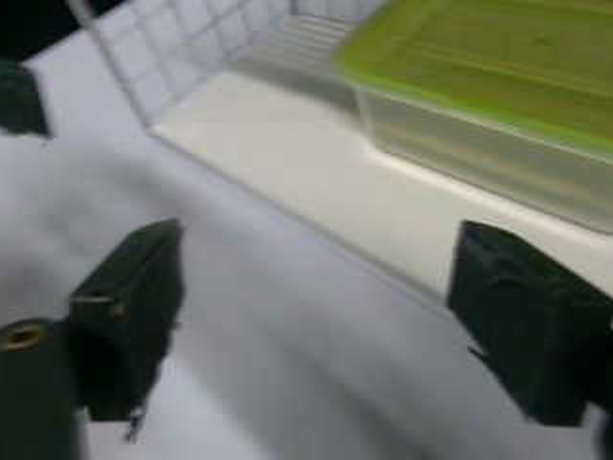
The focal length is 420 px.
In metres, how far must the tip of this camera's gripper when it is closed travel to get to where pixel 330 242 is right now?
0.091

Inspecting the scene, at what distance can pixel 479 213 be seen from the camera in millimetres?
187

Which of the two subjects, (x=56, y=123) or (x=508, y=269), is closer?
(x=508, y=269)

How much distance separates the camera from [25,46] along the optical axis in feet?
1.406

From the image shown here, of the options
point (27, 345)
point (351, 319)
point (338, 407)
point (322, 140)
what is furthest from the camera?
point (322, 140)

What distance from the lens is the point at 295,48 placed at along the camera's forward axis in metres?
0.296

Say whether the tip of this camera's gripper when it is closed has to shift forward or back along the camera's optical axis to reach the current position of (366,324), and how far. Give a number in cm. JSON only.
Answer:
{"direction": "forward", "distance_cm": 6.6}

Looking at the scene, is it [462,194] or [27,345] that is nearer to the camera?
[27,345]

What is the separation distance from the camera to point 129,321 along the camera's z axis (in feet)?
0.211

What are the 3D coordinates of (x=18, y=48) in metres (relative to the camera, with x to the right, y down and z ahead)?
(-0.312, -0.196, 0.425)

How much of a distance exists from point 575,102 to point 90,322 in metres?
0.238

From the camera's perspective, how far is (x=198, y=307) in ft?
0.640

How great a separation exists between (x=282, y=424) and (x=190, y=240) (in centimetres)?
10.7

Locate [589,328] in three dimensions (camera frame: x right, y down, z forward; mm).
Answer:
(43, 15, 67)

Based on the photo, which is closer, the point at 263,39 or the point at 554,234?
the point at 554,234

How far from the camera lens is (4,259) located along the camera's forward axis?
23.3 centimetres

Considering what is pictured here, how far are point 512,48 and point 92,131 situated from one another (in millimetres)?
279

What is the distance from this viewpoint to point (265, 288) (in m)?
0.196

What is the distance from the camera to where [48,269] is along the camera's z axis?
0.733ft

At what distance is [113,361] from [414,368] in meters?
0.128

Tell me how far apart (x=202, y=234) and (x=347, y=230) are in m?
0.081

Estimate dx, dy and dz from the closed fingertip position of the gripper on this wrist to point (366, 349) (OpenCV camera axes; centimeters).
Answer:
(2.4, 4.2, 5.9)

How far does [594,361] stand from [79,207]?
0.863 feet

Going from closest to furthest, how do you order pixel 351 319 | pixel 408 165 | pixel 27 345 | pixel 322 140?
pixel 27 345 → pixel 351 319 → pixel 408 165 → pixel 322 140

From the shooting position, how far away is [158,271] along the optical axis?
7.6cm

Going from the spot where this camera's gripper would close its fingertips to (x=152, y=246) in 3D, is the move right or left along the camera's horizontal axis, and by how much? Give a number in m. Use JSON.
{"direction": "left", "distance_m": 0.030}

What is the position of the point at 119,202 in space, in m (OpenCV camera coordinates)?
(-0.115, -0.017, 0.248)
